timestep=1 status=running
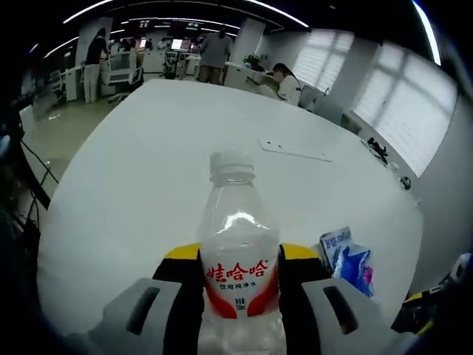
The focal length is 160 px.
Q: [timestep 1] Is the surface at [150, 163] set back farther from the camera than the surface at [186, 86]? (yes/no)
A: no
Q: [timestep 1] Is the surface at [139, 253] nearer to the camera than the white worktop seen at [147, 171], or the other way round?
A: the surface at [139, 253]
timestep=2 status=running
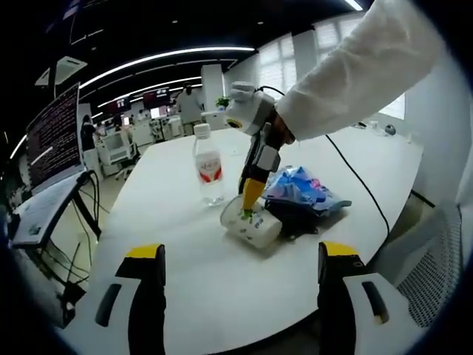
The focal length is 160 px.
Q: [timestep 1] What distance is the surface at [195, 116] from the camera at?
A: 420mm
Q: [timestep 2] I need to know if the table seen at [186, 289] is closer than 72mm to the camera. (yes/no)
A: no
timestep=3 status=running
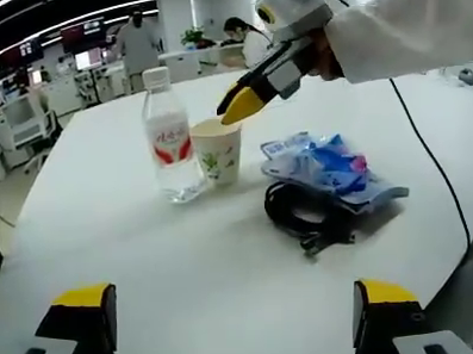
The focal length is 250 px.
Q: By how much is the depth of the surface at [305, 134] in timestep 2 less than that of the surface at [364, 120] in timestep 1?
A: 1763mm
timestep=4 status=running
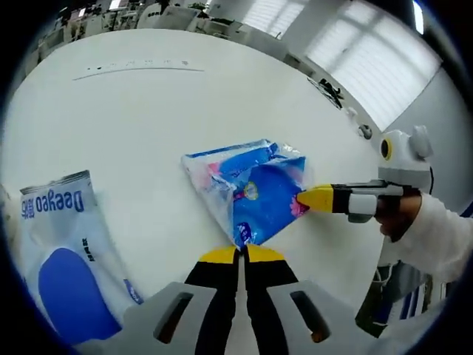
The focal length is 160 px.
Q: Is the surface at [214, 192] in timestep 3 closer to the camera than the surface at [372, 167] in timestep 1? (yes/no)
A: yes
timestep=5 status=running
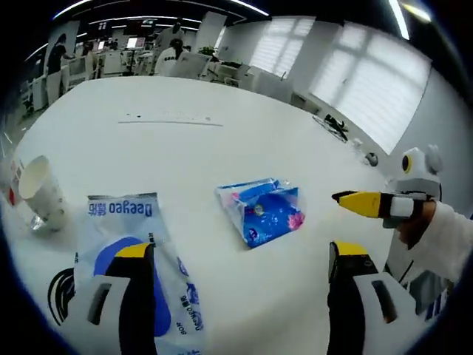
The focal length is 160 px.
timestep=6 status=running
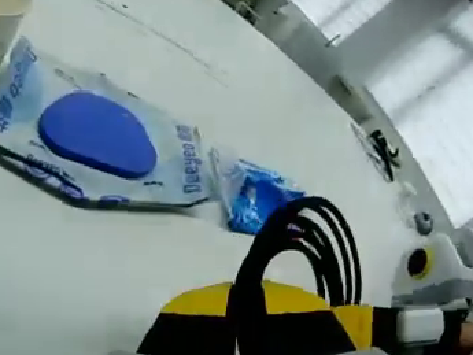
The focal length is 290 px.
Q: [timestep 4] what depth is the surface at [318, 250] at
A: 169mm
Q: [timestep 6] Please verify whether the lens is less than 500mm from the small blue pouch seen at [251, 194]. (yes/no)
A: yes
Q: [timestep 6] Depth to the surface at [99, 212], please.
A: 203mm
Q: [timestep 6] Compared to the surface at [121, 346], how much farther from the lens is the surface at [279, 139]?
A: 387mm
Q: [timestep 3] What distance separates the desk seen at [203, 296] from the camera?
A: 221mm
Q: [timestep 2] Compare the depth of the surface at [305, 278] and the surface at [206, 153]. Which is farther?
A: the surface at [206, 153]
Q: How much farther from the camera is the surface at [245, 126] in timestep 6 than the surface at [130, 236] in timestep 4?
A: 371mm
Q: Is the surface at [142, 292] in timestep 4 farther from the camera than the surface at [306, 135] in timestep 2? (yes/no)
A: no
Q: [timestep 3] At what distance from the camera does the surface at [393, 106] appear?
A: 613mm
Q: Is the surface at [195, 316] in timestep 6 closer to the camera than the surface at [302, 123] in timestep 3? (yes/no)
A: yes
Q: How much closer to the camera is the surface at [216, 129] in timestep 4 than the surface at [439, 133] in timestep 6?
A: 1856mm
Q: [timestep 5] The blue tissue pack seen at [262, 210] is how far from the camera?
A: 242mm
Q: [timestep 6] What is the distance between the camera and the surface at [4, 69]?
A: 153mm
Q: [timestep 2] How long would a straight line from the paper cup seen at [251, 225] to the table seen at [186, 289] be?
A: 144mm
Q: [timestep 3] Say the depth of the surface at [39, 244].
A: 286mm
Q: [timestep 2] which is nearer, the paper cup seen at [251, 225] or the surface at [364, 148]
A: the paper cup seen at [251, 225]
